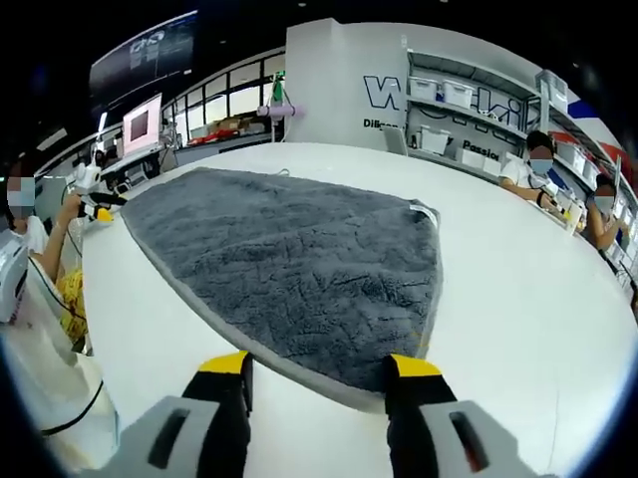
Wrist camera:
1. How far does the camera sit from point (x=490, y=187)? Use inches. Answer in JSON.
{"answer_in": 24.1}
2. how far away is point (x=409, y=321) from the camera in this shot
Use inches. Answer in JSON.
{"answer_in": 5.3}
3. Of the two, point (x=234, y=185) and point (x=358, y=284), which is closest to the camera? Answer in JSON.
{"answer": "point (x=358, y=284)"}
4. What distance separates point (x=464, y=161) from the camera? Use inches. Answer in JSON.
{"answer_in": 59.9}
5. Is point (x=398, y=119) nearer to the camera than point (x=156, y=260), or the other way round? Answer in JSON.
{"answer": "point (x=156, y=260)"}
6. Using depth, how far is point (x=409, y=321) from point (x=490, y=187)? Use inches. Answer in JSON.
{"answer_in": 34.1}
